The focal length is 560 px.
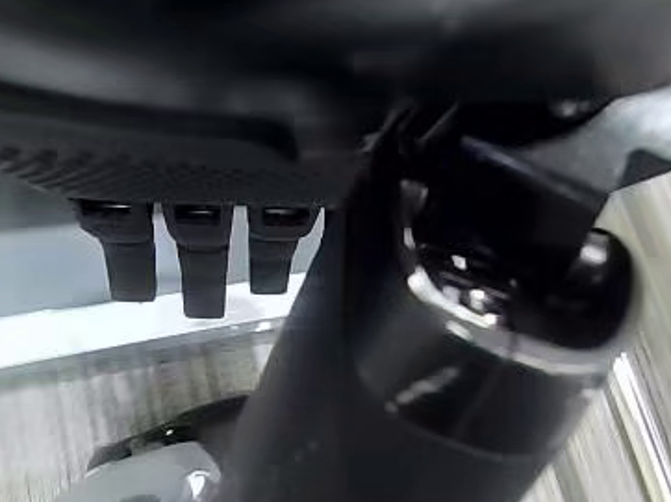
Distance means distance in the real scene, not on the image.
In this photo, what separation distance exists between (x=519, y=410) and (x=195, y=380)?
0.573m

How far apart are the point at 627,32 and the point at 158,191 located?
0.058 m

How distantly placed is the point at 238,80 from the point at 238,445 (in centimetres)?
6.3

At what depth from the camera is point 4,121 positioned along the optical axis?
58 mm

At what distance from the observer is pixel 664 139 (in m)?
0.078

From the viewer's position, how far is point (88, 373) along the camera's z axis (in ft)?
1.841

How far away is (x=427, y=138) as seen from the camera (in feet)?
0.230

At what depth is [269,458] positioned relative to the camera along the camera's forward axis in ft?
0.276

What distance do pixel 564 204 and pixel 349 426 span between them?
37mm

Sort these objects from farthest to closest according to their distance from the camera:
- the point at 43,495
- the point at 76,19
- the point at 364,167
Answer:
the point at 43,495 → the point at 364,167 → the point at 76,19

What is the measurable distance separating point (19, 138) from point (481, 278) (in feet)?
0.183

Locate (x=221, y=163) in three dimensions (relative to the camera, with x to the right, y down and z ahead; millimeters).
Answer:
(-14, -11, 70)

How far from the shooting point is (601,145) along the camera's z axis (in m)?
0.073

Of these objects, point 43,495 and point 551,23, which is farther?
point 43,495

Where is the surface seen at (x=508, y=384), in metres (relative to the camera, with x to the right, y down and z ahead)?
(0.019, 0.015, 0.064)

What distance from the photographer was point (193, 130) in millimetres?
62

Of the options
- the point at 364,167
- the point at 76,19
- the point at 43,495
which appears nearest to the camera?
the point at 76,19

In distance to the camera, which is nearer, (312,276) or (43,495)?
(312,276)

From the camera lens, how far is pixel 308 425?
7.7 centimetres

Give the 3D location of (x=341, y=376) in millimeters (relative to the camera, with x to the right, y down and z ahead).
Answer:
(1, 16, 71)

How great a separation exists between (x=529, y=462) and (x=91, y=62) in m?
0.067

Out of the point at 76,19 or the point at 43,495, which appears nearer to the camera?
the point at 76,19

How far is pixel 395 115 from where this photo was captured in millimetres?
67
